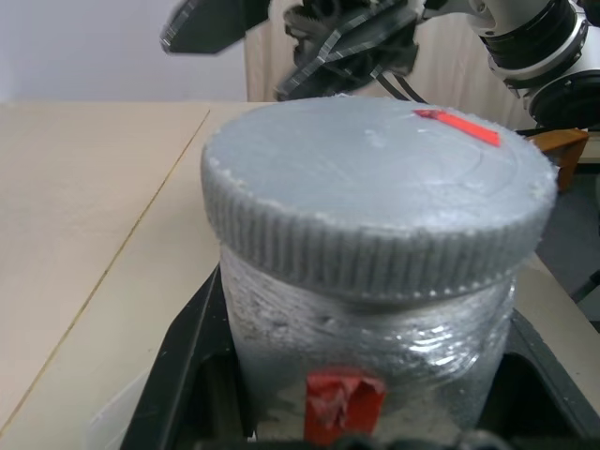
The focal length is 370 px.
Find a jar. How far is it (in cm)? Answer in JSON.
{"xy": [354, 233], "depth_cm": 4.8}
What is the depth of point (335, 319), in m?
0.054
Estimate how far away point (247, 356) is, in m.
0.060
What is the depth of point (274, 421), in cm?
6.3
